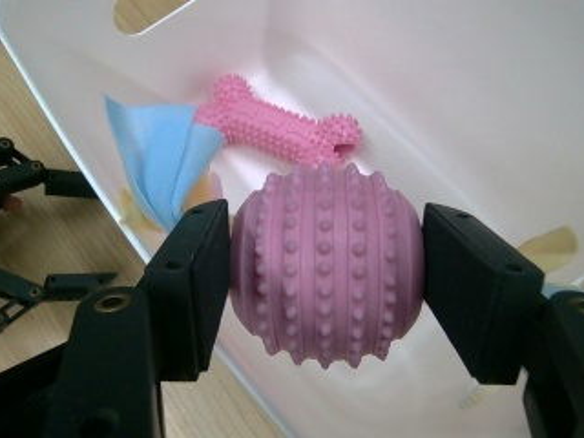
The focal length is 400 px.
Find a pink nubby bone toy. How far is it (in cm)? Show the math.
Pixel: (276, 125)
Endpoints: (207, 101), (351, 153)
Size in pixels = sqrt((351 - 207)**2 + (153 - 101)**2) = 153 px
Real size ~ 10.8 cm
Depth = focal length * real size / size in pixels = 400 * 10.8 / 153 = 28.2 cm
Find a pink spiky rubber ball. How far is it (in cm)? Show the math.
Pixel: (327, 274)
Endpoints: (230, 265), (422, 265)
Size in pixels = 422 - 230 = 192 px
Real size ~ 4.6 cm
Depth = focal length * real size / size in pixels = 400 * 4.6 / 192 = 9.6 cm
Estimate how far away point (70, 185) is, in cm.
26.9
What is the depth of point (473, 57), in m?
0.203
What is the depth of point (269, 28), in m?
0.293
